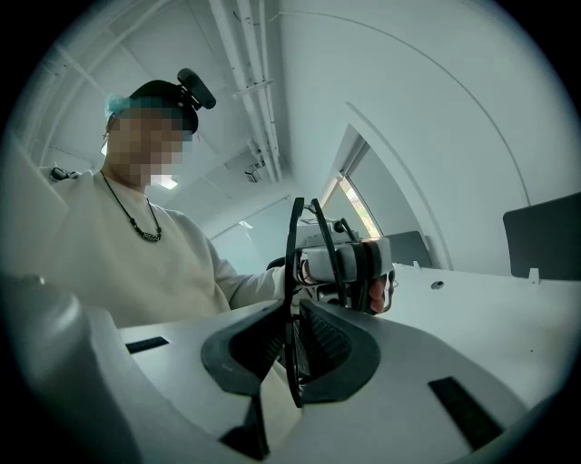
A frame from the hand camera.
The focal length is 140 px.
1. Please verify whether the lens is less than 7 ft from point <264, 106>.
yes
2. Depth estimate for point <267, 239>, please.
roughly 9.0 ft
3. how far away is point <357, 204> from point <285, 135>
roughly 5.5 ft
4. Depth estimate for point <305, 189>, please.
roughly 8.3 ft
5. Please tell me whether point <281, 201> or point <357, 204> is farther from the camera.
point <281, 201>
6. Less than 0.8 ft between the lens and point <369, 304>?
yes
